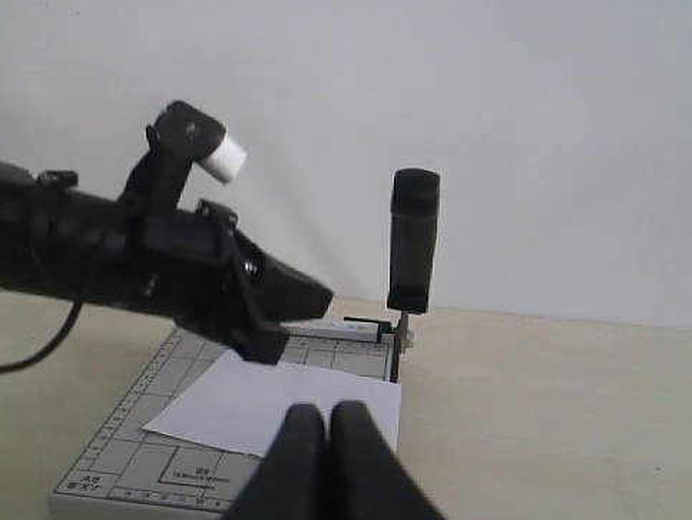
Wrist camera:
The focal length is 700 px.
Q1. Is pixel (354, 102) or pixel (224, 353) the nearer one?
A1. pixel (224, 353)

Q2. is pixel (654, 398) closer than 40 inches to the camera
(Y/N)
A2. Y

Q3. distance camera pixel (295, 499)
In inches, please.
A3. 3.3

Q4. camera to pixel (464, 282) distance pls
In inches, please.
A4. 27.4

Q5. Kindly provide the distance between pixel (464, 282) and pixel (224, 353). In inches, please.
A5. 10.6

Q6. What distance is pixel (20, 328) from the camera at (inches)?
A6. 25.2

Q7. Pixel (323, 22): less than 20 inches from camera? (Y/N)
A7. N

